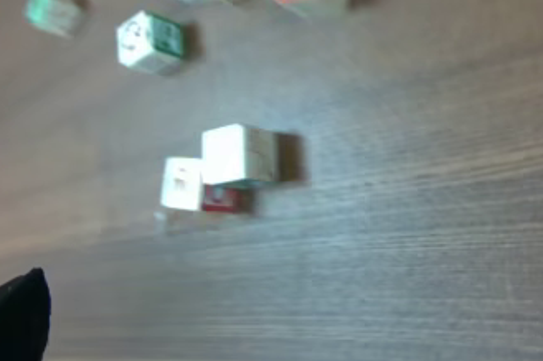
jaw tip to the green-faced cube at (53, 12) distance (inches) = 17
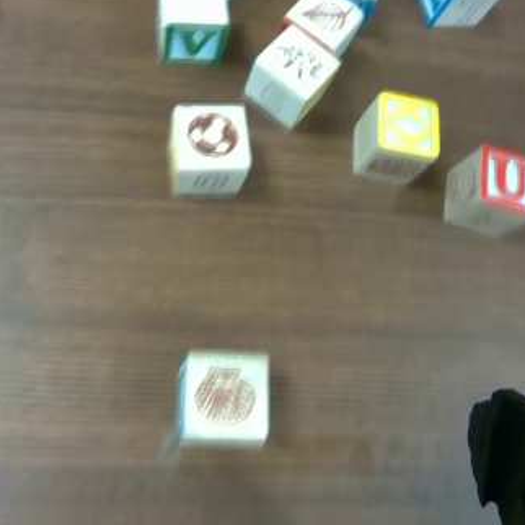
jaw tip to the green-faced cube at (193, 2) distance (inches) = 8
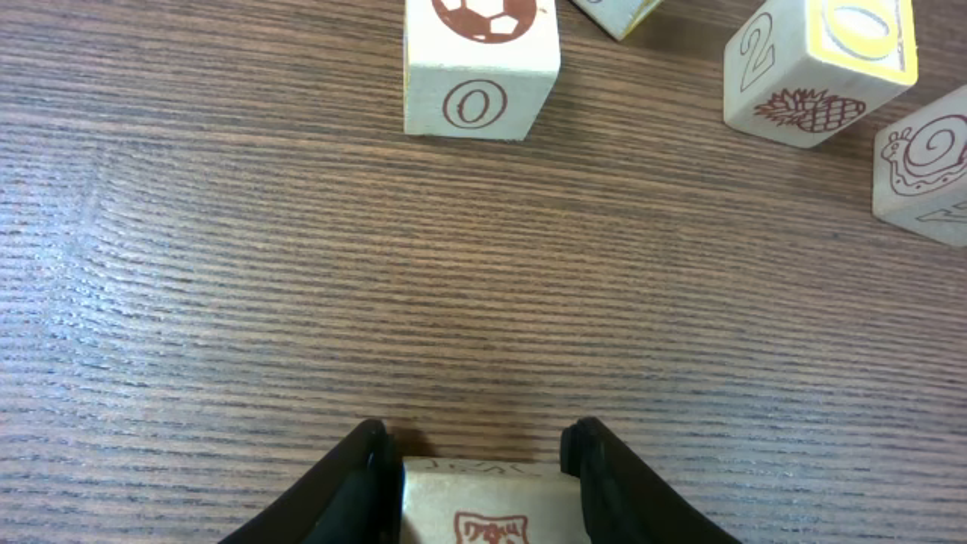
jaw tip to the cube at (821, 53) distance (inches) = 5
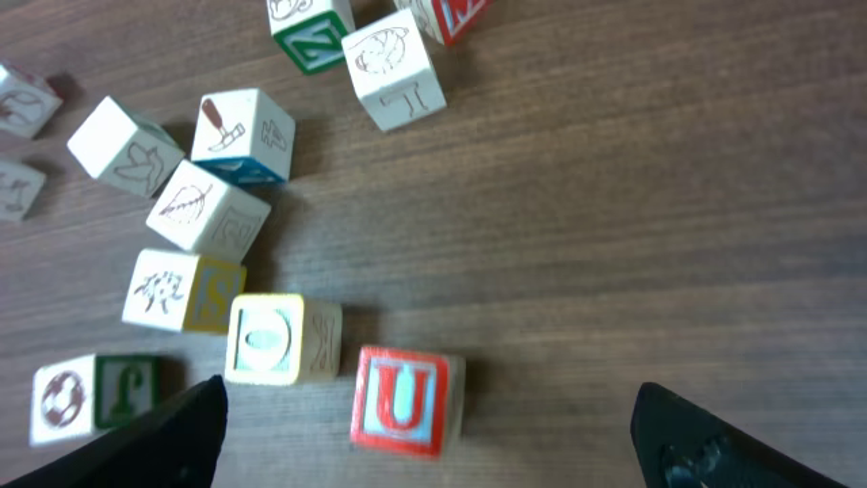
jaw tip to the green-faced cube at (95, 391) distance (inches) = 6
